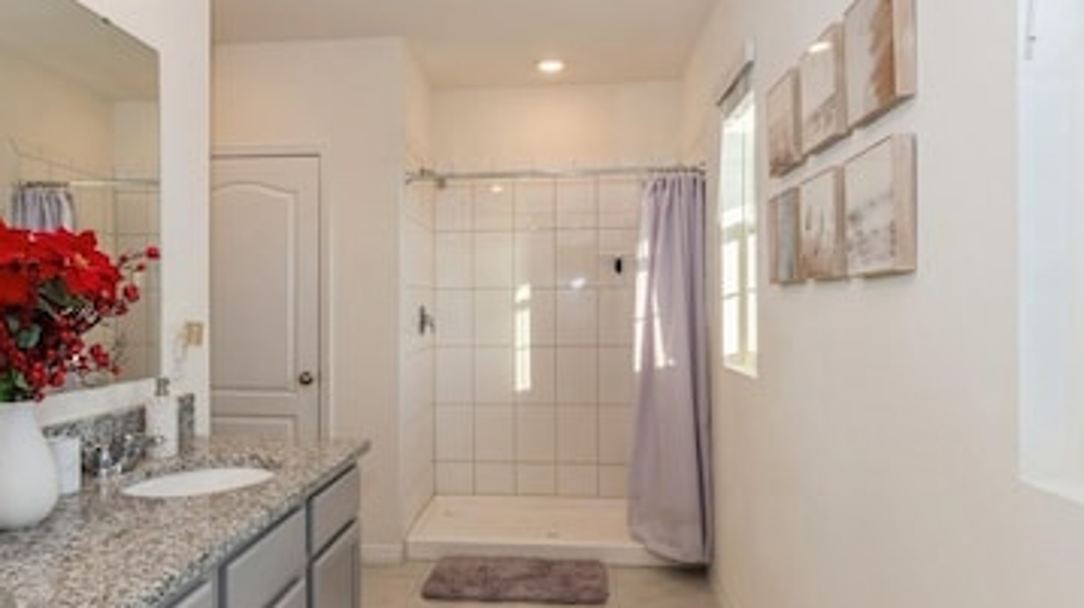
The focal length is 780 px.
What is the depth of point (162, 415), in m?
2.002
